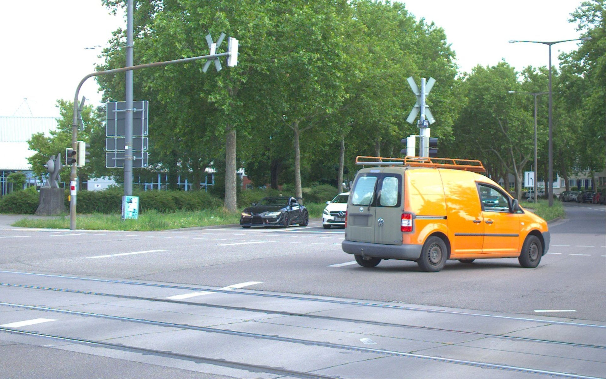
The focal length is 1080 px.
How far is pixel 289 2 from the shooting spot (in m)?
50.0

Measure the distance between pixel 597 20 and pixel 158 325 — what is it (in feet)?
206

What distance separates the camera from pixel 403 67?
6337 cm

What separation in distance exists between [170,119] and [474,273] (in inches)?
1418

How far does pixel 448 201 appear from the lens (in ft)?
60.5

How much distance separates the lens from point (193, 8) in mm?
49426

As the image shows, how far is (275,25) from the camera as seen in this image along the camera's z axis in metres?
45.6

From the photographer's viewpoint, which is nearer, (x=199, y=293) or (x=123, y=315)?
(x=123, y=315)

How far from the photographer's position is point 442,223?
18.2 m

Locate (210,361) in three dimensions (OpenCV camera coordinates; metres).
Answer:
(-0.77, 1.49, 9.25)

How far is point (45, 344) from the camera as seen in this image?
10190 millimetres

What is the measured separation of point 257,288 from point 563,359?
6.84m

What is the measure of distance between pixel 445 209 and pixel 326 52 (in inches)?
1202

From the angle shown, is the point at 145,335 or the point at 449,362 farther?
the point at 145,335

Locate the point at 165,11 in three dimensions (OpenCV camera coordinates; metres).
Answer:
(-6.17, -7.88, 49.34)

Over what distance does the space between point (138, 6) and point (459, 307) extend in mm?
41322

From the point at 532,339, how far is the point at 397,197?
22.4 ft

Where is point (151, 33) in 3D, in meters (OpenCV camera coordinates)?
(-7.16, -7.25, 51.97)

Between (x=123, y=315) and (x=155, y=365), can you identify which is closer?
(x=155, y=365)

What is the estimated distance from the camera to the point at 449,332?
11444mm

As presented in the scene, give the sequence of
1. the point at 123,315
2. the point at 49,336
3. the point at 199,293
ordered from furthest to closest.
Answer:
the point at 199,293 > the point at 123,315 > the point at 49,336

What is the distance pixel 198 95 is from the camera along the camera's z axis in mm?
49607

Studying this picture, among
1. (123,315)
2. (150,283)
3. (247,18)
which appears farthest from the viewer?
(247,18)
